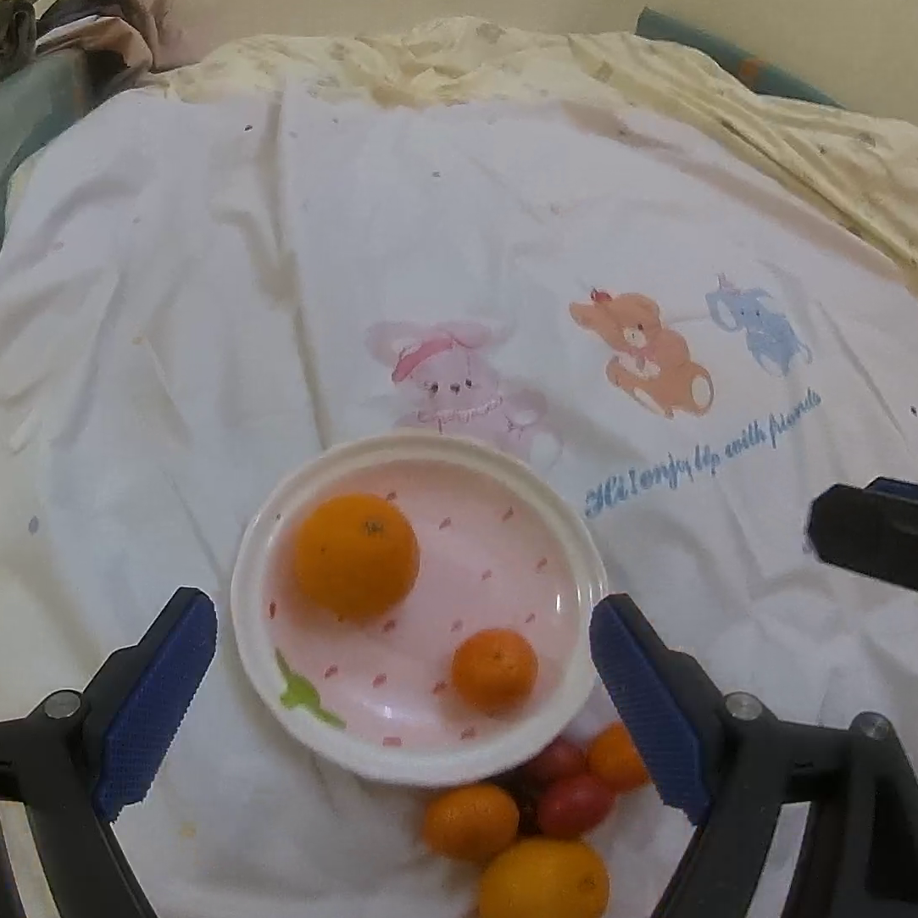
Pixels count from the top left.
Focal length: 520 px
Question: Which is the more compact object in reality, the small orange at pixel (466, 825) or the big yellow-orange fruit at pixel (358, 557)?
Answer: small orange

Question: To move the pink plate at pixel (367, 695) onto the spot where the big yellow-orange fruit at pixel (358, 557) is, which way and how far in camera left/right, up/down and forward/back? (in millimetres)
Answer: left: 3, up: 74, back: 2

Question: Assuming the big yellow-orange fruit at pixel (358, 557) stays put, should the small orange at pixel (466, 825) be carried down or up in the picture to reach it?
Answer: up

